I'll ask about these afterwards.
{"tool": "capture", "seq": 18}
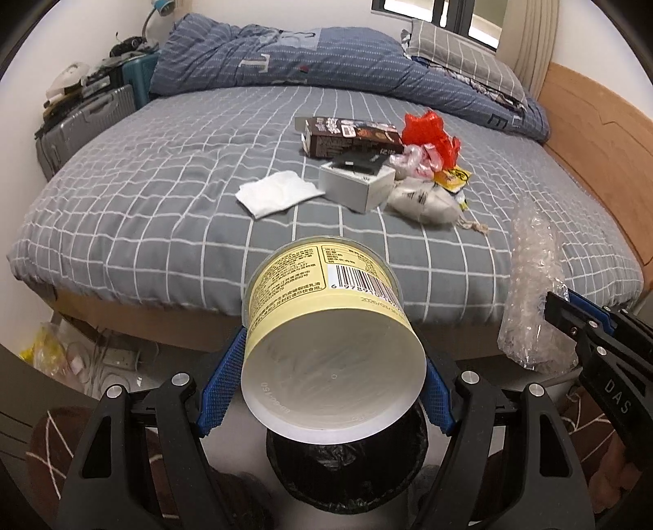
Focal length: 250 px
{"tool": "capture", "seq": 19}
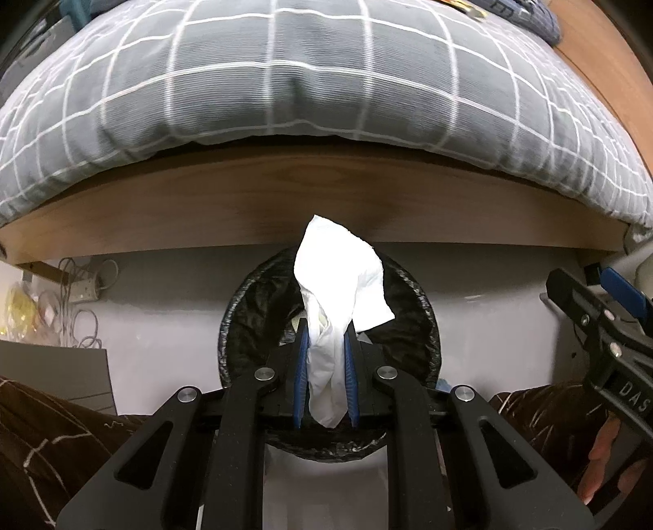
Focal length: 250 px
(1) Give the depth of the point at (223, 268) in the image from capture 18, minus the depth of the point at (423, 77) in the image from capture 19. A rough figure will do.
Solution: 15 cm
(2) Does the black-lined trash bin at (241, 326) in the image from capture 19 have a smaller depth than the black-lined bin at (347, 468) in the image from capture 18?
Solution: Yes
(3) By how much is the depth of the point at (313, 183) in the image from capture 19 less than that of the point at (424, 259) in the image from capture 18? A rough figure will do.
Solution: 6 cm
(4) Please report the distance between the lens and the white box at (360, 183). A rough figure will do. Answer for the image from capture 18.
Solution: 26 cm
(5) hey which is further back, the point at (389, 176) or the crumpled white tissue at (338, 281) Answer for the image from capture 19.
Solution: The point at (389, 176)
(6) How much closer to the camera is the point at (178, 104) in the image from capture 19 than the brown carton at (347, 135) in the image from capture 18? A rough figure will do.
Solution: 26 cm
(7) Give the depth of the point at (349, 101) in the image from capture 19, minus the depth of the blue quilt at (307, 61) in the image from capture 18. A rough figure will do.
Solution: -62 cm
